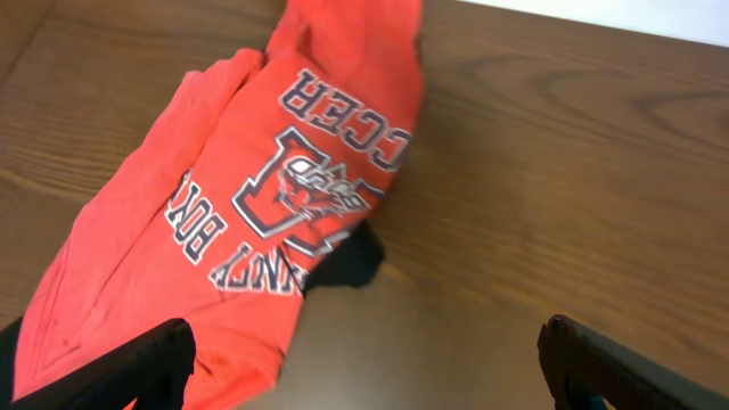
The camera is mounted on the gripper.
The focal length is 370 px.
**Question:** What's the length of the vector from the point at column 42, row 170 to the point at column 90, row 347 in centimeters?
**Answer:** 20.5 centimeters.

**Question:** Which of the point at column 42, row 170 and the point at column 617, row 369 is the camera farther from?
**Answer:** The point at column 42, row 170.

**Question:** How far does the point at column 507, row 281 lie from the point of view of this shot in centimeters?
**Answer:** 35.0 centimeters.

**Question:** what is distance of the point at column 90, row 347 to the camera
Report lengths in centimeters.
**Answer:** 32.2 centimeters.

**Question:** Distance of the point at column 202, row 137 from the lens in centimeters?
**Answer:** 36.0 centimeters.

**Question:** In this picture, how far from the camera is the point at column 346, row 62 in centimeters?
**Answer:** 38.7 centimeters.

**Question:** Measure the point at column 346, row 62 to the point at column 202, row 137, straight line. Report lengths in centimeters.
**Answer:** 16.5 centimeters.

